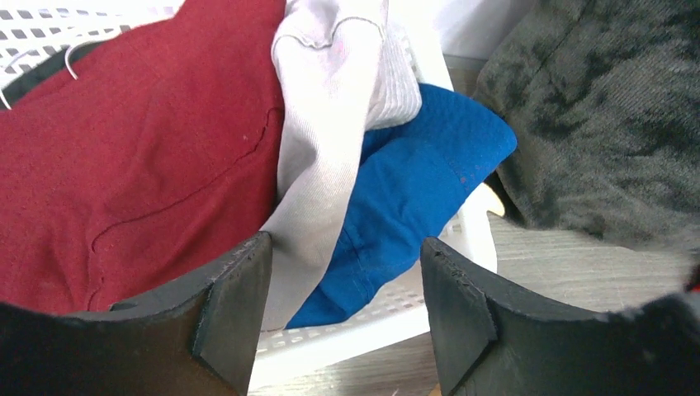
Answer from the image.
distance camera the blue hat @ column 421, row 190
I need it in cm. 20.7 cm.
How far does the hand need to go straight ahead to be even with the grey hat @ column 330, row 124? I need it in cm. 2.9 cm.
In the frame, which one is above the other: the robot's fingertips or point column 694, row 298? The robot's fingertips.
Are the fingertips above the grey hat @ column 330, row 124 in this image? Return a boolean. False.
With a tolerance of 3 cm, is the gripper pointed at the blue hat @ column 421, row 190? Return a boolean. False
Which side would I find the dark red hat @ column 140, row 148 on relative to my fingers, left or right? Left.
